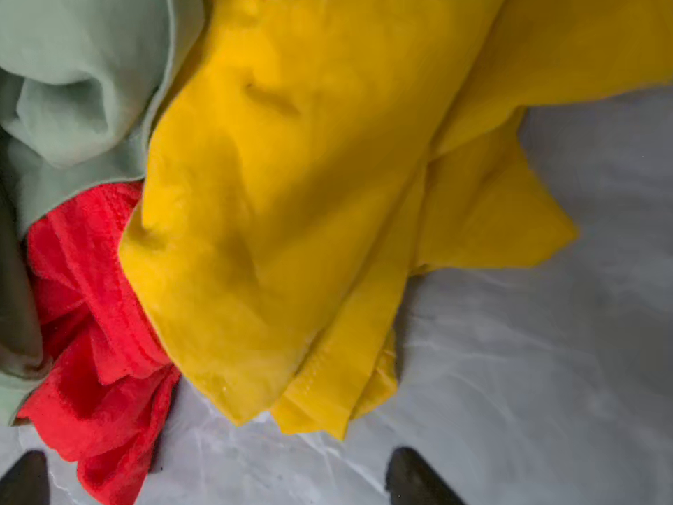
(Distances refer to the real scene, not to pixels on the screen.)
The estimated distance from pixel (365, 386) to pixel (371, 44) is 98 millimeters.
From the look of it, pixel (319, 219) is 127 millimeters from the camera.
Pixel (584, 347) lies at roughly 137 millimeters from the camera.
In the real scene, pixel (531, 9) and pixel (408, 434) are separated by 115 millimeters, point to point.
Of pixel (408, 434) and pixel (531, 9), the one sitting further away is pixel (408, 434).
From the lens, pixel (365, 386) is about 162 millimeters away.
